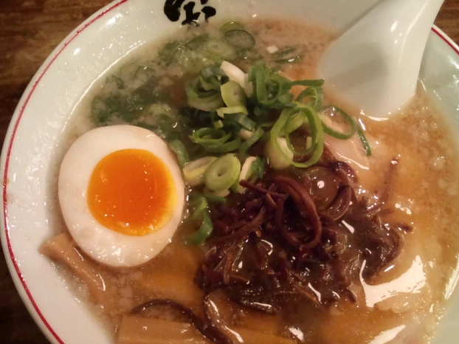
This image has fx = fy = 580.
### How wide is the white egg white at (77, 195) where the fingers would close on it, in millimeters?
About 46 mm, judging by the image.

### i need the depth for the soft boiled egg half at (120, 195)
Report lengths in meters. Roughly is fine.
The depth is 0.21 m.

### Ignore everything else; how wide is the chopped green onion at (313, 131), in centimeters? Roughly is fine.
Approximately 2 cm.

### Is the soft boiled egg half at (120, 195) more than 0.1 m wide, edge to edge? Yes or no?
no

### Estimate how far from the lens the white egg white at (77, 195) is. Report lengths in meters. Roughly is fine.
0.21 m.

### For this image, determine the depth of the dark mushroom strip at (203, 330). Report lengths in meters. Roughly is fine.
About 0.21 m.

